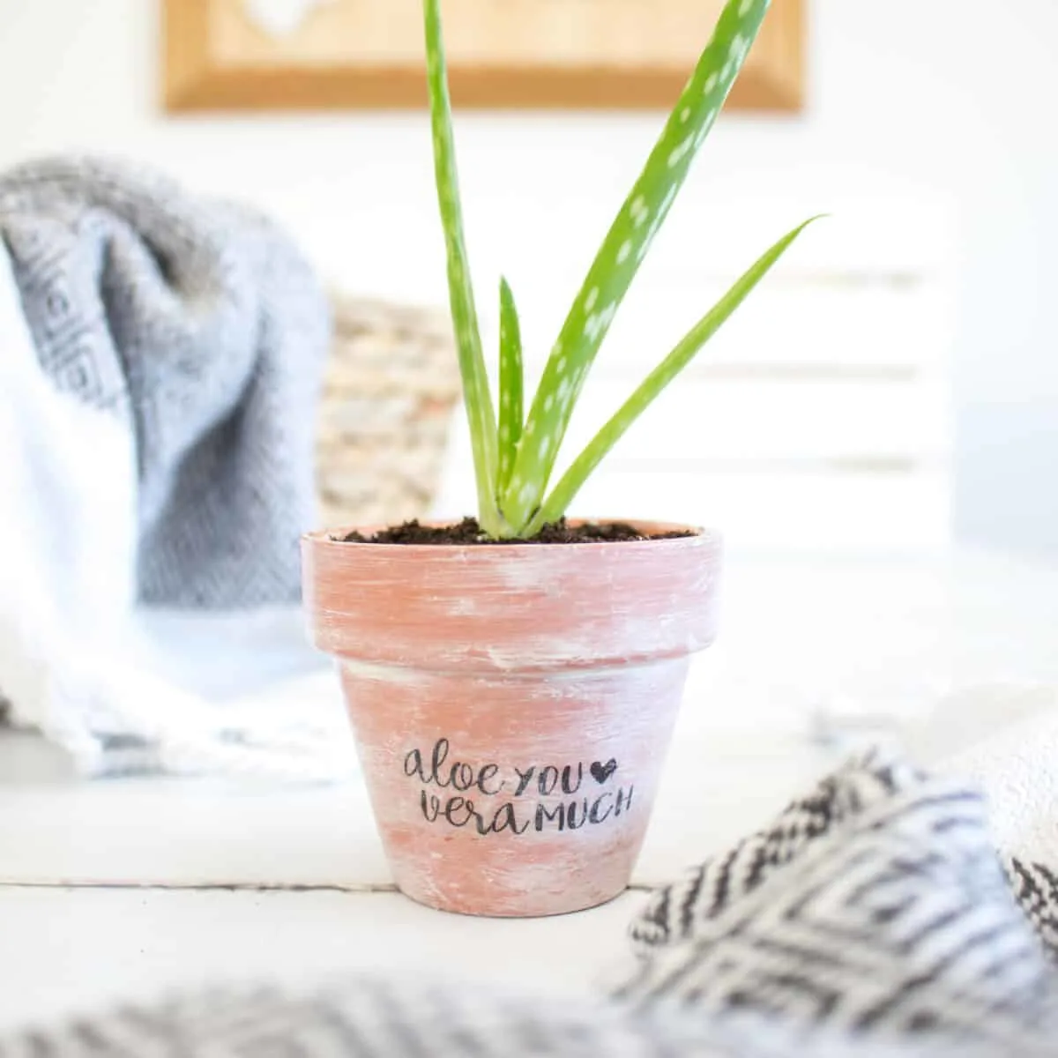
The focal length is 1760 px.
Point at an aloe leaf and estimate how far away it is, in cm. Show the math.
Location: (658, 385)
Edge pixels: (528, 531), (814, 217)
Span in pixels = sqrt((814 - 528)**2 + (531 - 217)**2) = 425 px
Real span ~ 10.8 cm
Depth = focal length * real span / span in pixels = 1760 * 10.8 / 425 = 44.7 cm
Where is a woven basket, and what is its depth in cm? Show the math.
Location: (384, 412)
Edge pixels: (369, 524), (398, 306)
Span in pixels = sqrt((398 - 369)**2 + (524 - 306)**2) = 220 px
Real span ~ 11.5 cm
Depth = focal length * real span / span in pixels = 1760 * 11.5 / 220 = 92.0 cm
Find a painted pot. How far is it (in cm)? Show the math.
Location: (512, 704)
Edge pixels: (490, 913), (531, 545)
Span in pixels = sqrt((531 - 490)**2 + (913 - 545)**2) = 370 px
Real span ~ 9.1 cm
Depth = focal length * real span / span in pixels = 1760 * 9.1 / 370 = 43.3 cm
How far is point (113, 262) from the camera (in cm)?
66.6
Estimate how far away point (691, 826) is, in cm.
50.4
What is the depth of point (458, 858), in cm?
43.9
